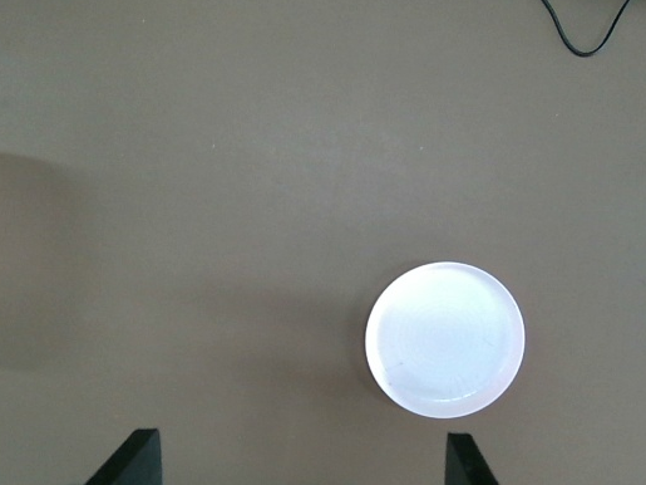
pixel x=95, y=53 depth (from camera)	57.9cm.
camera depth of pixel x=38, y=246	59.3cm.
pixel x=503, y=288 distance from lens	55.1cm.
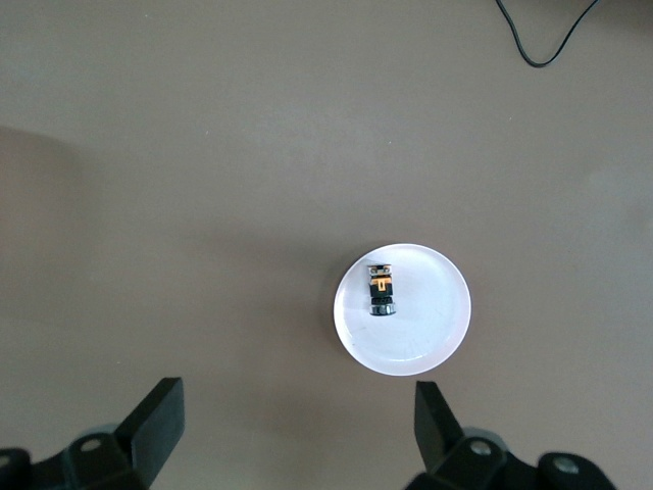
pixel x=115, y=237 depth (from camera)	54.0cm.
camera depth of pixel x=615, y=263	54.1cm.
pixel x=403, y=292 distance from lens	54.6cm.
